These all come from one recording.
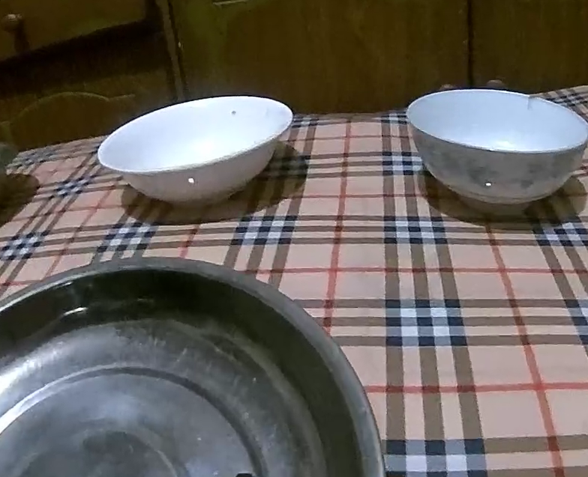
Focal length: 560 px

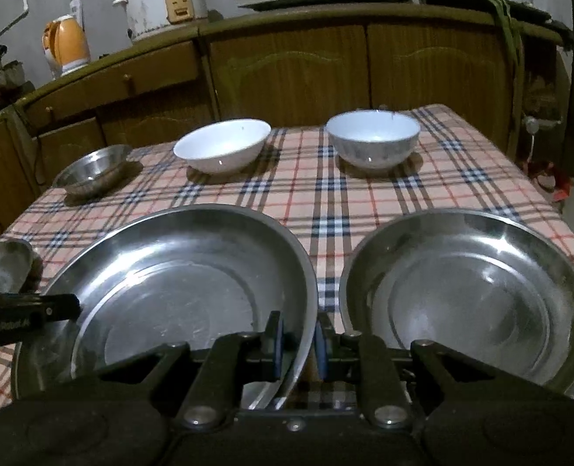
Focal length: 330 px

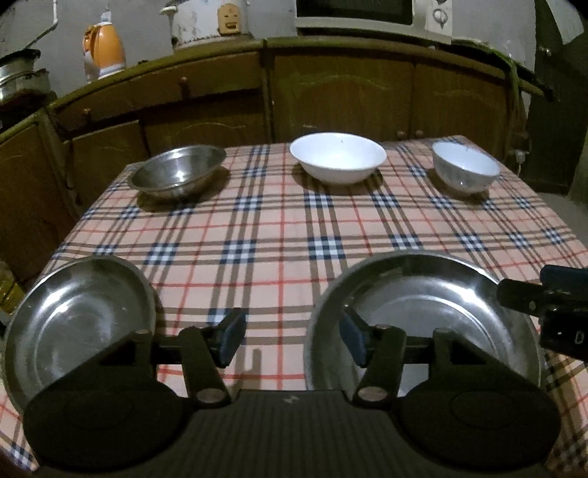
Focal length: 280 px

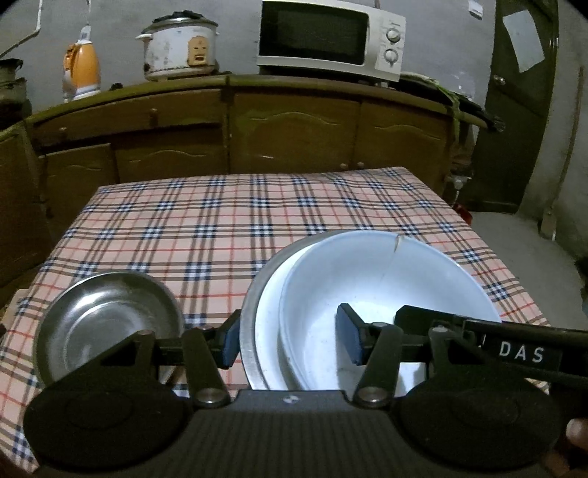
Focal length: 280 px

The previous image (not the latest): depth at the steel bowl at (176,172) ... 17 inches
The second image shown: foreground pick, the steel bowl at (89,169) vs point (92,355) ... point (92,355)
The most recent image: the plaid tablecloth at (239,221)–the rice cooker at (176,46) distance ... 27 inches
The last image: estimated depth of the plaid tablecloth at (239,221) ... 20 inches
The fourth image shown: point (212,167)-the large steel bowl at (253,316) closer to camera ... the large steel bowl at (253,316)
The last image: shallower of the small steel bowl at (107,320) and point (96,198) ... the small steel bowl at (107,320)
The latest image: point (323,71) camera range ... 29 inches
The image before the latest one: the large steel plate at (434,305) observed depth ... 9 inches
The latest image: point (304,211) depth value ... 21 inches
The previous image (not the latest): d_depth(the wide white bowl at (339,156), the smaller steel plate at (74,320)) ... 9 inches
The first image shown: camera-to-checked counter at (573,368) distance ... 9 inches
